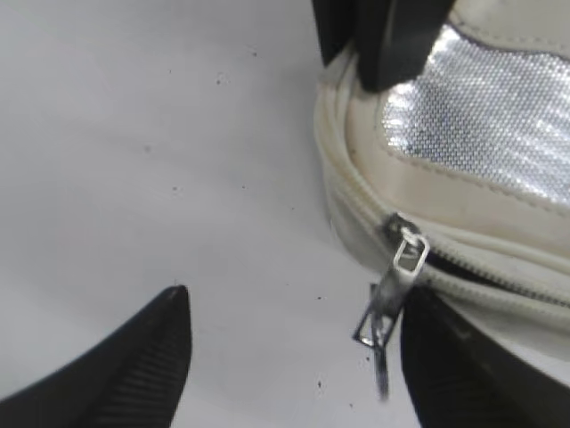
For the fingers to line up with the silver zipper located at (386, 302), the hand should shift 0.024 meters right.
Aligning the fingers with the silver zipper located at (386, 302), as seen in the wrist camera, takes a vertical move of 0.008 meters up.
